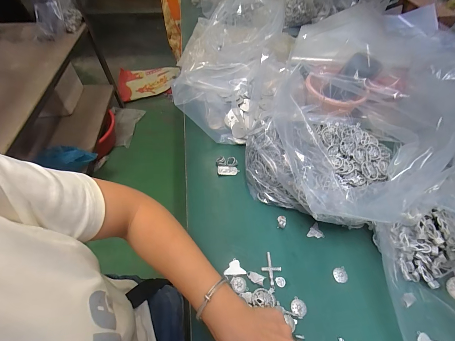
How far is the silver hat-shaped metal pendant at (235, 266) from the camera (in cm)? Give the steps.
Edges: (223, 272), (246, 272)
Real size ≈ 3.9 cm
Size in pixels = 246 - 223 = 23 px
Focal length ≈ 240 px
Distance = focal length × real size / size in pixels = 240 × 3.9 / 23 = 40.7 cm
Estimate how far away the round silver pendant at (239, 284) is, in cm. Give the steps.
Edges: (238, 276), (238, 293)
Real size ≈ 2.9 cm
Size in pixels = 293 - 276 = 17 px
Distance = focal length × real size / size in pixels = 240 × 2.9 / 17 = 40.9 cm
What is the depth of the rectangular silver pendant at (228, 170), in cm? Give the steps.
Edges: (217, 170), (239, 170)
Real size ≈ 4.9 cm
Size in pixels = 239 - 217 = 22 px
Distance = focal length × real size / size in pixels = 240 × 4.9 / 22 = 53.5 cm
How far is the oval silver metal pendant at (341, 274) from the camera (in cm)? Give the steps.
Edges: (341, 266), (341, 283)
Real size ≈ 2.9 cm
Size in pixels = 283 - 266 = 17 px
Distance = focal length × real size / size in pixels = 240 × 2.9 / 17 = 40.9 cm
